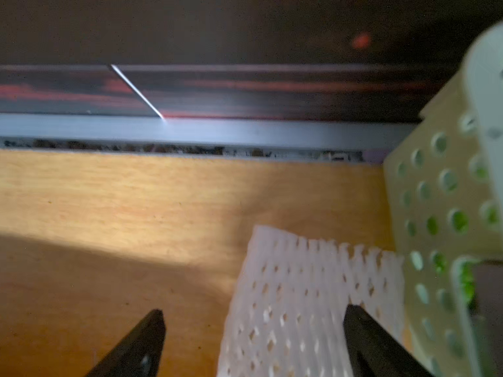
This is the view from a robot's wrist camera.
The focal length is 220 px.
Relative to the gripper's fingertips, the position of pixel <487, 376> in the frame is lower.
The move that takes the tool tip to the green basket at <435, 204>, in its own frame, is 8.1 centimeters right, 4.0 centimeters up and 2.4 centimeters forward.
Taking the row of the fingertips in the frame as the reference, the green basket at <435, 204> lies above it.
